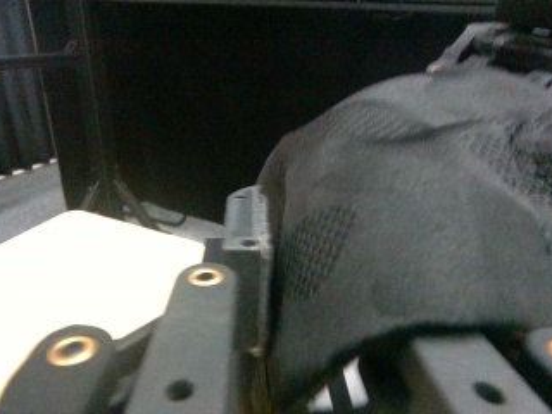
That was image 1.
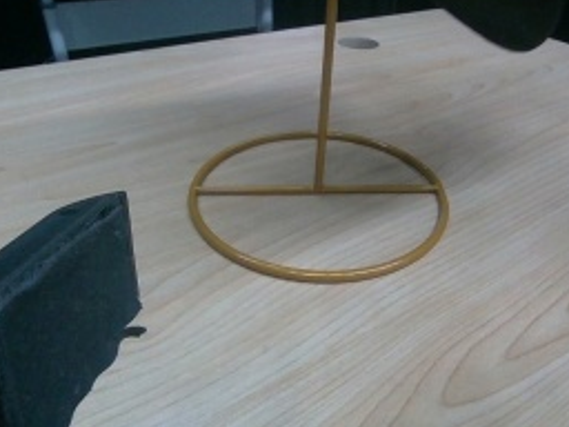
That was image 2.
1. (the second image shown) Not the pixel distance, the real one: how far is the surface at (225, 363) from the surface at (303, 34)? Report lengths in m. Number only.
0.488
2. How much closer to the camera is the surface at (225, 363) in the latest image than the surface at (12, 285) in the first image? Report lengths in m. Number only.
0.239
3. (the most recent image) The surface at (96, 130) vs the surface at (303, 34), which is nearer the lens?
surface at (96, 130)
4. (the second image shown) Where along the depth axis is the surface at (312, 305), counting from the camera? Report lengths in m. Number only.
0.229
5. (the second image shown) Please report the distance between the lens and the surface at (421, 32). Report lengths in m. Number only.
0.614
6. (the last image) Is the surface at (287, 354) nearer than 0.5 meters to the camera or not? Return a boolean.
true
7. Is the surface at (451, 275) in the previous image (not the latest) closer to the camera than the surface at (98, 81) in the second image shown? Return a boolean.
true
